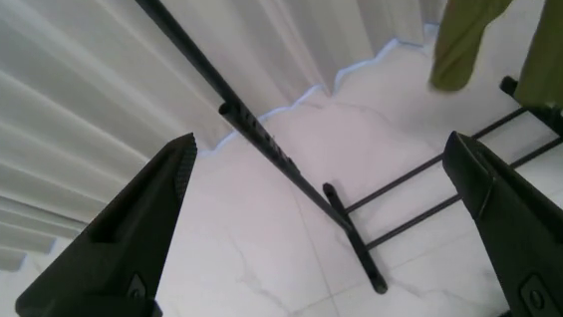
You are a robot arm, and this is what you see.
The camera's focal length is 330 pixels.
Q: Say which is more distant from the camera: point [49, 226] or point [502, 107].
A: Point [49, 226].
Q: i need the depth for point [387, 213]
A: 1.066 m.
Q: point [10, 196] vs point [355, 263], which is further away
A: Point [10, 196].
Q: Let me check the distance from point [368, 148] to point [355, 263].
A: 0.425 m.
